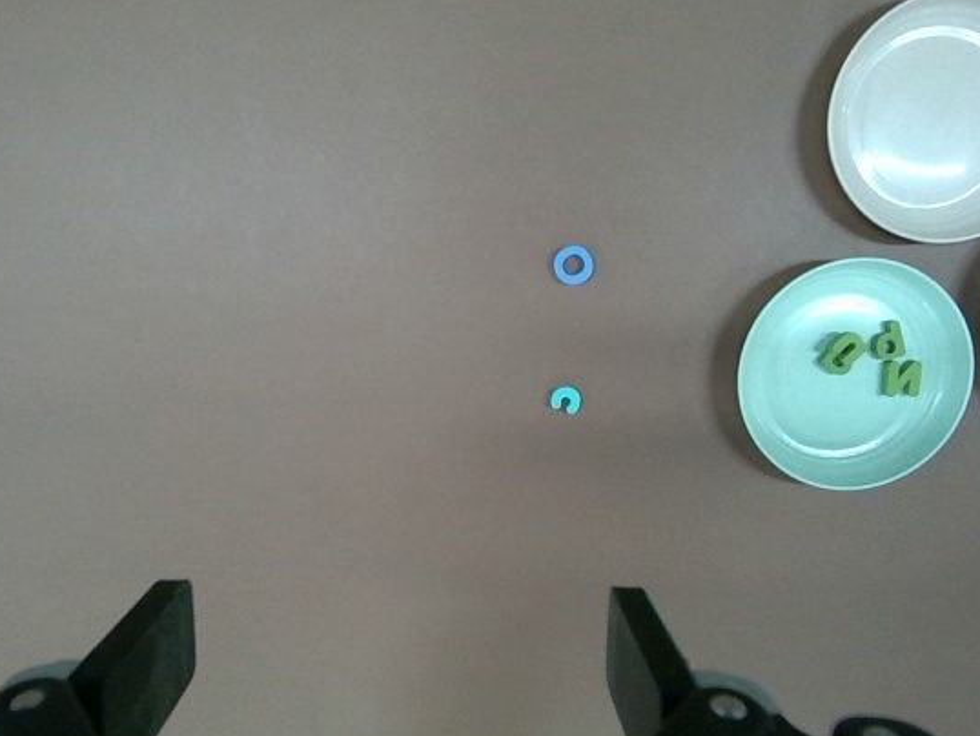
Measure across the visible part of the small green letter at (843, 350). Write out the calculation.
Physical size ≈ 3.7 cm
Edges: (827, 369), (857, 335)
Apparent size = √((857 - 827)² + (369 - 335)²) = 45 px
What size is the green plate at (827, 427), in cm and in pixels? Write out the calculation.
Physical size ≈ 19.3 cm
Edges: (738, 374), (971, 374)
Apparent size = 971 - 738 = 233 px
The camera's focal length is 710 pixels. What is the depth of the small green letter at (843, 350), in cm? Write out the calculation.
Depth = focal length · physical size / apparent size = 710 · 3.7 / 45 = 58.4 cm
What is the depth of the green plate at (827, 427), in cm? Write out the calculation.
Depth = focal length · physical size / apparent size = 710 · 19.3 / 233 = 58.8 cm
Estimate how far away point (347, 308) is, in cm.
60.9
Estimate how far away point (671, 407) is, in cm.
61.8
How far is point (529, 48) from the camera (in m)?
0.577
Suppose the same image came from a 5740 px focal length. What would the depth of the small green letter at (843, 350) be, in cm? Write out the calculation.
Depth = focal length · physical size / apparent size = 5740 · 3.7 / 45 = 472.0 cm
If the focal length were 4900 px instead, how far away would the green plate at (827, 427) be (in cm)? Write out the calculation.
Depth = focal length · physical size / apparent size = 4900 · 19.3 / 233 = 405.9 cm
